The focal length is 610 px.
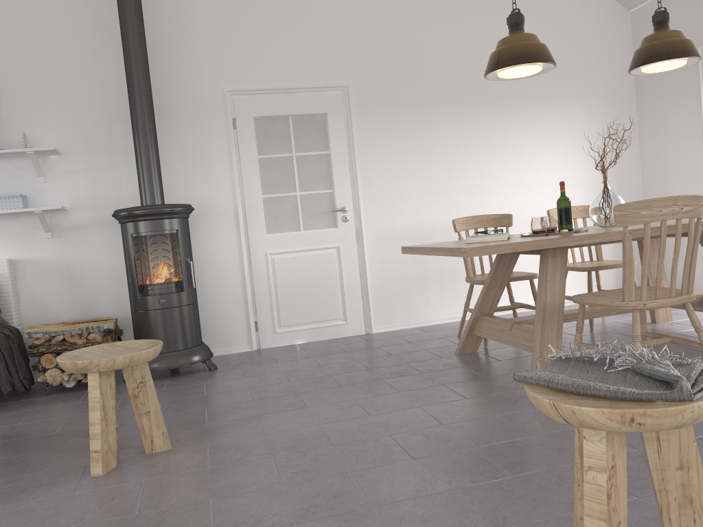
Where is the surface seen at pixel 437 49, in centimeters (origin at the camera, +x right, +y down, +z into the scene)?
(73, -183, 518)

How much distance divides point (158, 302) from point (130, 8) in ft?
6.62

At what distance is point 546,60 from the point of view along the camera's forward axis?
3.39 m

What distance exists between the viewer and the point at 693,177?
5123mm

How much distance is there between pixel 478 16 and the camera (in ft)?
17.3

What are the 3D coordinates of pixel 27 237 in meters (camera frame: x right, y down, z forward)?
(-2.37, -0.19, 4.45)

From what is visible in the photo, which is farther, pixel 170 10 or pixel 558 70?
pixel 558 70

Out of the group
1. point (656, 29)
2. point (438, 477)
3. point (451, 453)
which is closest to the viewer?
point (438, 477)

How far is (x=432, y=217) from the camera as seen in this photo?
522 cm

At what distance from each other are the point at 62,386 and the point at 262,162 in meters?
2.21

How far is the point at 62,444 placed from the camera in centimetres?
293

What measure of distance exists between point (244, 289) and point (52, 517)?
282 centimetres

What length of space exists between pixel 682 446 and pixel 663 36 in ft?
10.2

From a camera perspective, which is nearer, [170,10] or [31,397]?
[31,397]

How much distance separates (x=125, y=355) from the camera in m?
2.46

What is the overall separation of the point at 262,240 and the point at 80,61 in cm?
188

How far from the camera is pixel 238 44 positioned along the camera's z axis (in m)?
4.77

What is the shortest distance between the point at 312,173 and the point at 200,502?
327cm

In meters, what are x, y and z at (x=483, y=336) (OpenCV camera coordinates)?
(0.83, 0.46, 3.83)

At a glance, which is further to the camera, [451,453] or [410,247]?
[410,247]

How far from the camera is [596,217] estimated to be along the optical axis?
144 inches

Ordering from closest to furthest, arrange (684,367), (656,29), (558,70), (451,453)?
(684,367), (451,453), (656,29), (558,70)

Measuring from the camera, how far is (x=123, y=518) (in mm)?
2056
